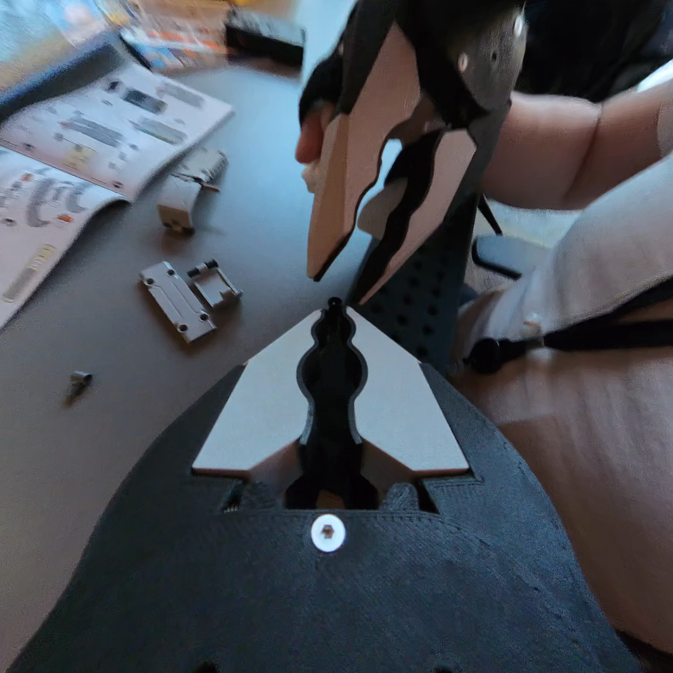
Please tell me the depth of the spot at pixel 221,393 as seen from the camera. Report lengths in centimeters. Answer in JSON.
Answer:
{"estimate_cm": 8.5}
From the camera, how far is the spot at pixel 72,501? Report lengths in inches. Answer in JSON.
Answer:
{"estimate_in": 6.3}
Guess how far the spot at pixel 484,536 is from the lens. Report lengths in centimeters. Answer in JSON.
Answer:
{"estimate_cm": 5.3}
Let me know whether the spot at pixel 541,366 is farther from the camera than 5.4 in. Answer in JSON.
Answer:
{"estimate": true}
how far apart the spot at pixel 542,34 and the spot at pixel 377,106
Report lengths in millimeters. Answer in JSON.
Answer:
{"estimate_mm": 1089}
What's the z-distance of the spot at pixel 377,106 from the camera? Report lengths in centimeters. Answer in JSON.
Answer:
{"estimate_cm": 11.6}
